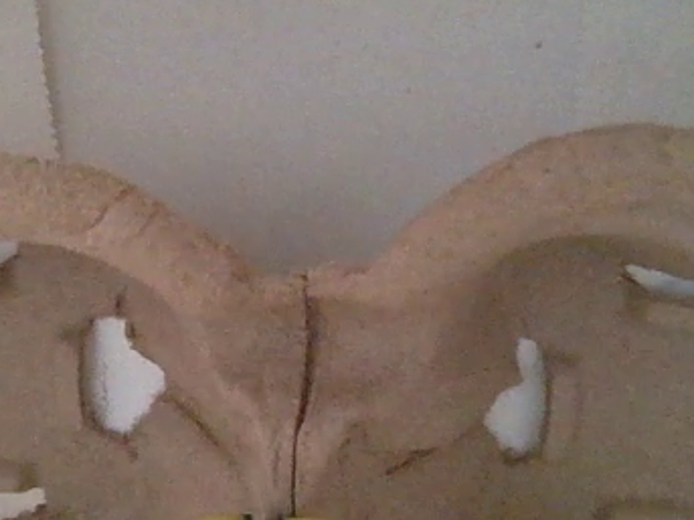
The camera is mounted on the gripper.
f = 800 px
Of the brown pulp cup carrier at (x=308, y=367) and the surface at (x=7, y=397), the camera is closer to the brown pulp cup carrier at (x=308, y=367).
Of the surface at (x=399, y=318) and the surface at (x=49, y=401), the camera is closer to the surface at (x=399, y=318).
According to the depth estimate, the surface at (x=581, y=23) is 4.5 inches from the camera.
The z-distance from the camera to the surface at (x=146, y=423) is 5.1 inches.
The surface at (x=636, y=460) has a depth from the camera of 5.3 inches.
